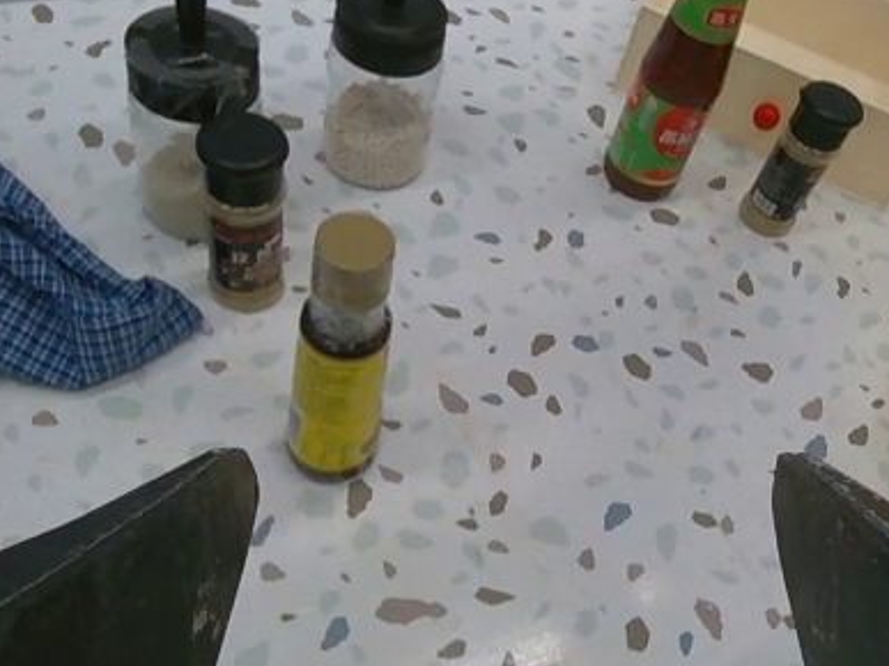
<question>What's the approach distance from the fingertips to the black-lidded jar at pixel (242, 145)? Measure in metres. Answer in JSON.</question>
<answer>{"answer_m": 0.248}</answer>
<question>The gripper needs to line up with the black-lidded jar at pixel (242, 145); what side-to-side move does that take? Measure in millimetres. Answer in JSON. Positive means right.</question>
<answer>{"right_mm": -134}</answer>
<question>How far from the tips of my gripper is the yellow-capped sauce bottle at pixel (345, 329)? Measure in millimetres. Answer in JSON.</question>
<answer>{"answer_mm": 208}</answer>
